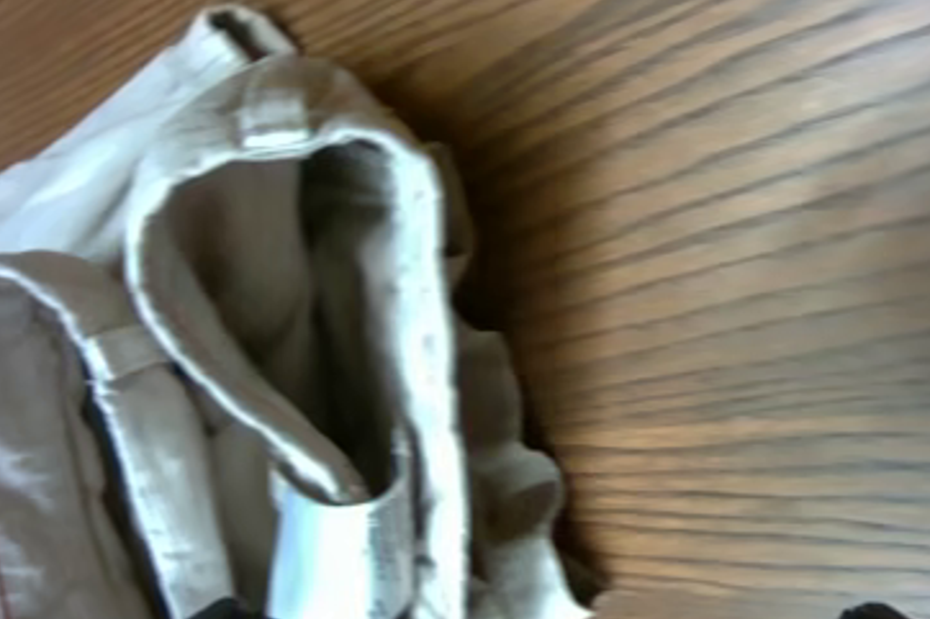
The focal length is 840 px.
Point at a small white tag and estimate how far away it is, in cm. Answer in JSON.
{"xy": [340, 571], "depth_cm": 20.7}
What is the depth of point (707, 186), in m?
0.22
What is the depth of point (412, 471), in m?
0.21
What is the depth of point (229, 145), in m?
0.18
